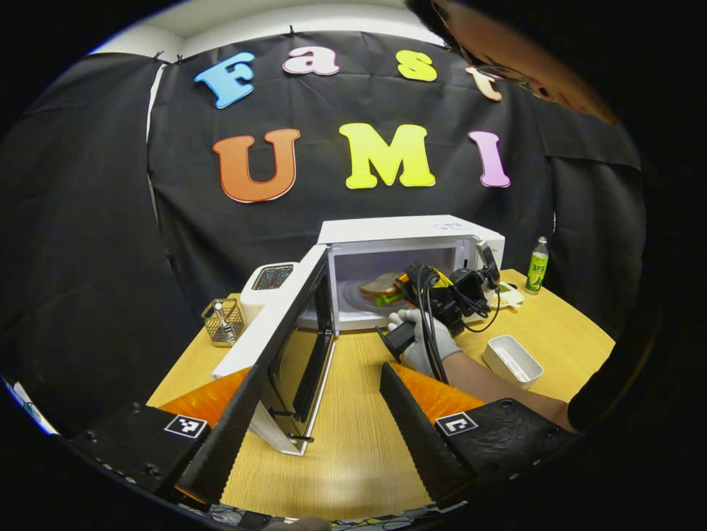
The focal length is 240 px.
(1) Which of pixel x=314, y=283 and the white toaster at x=270, y=284 is the camera farther from?
(A) pixel x=314, y=283
(B) the white toaster at x=270, y=284
Solution: B
(2) For my depth test, please say which of pixel x=441, y=236 and pixel x=512, y=318 is the farther object.
(A) pixel x=512, y=318
(B) pixel x=441, y=236
Solution: A
(3) Compute the depth of pixel x=386, y=144 in camera coordinates.
(A) 103.4 in
(B) 193.5 in
(C) 29.5 in
(D) 55.2 in
Solution: C
(4) Give me the range from the camera to the white microwave at x=409, y=230.
(A) 19.8 in
(B) 9.6 in
Solution: A
(5) From the camera's point of view, which is nearer: pixel x=425, y=164 or pixel x=407, y=345?
(A) pixel x=425, y=164
(B) pixel x=407, y=345
Solution: B
